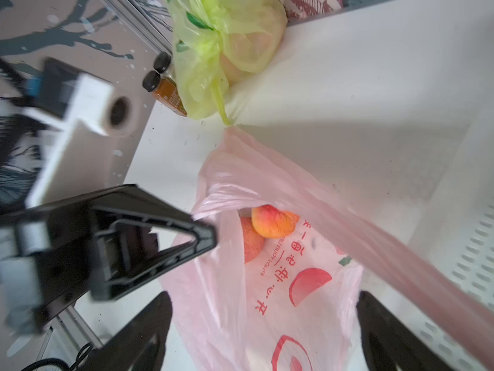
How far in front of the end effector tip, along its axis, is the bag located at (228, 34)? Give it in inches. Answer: The forward offset of the bag located at (228, 34) from the gripper's fingertips along the gripper's axis is 11.3 inches.
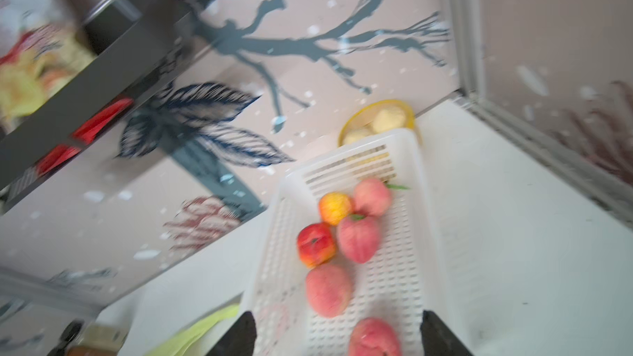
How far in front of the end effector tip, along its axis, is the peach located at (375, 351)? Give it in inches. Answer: The forward offset of the peach located at (375, 351) from the gripper's fingertips along the gripper's axis is 3.7 inches.
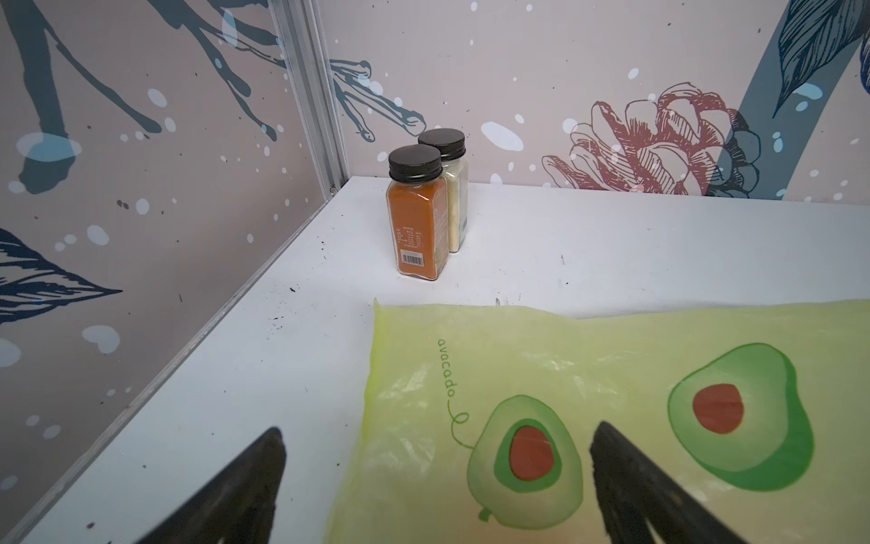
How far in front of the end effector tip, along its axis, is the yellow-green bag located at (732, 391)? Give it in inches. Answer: The forward offset of the yellow-green bag located at (732, 391) from the gripper's fingertips along the gripper's axis is 3.2 inches.
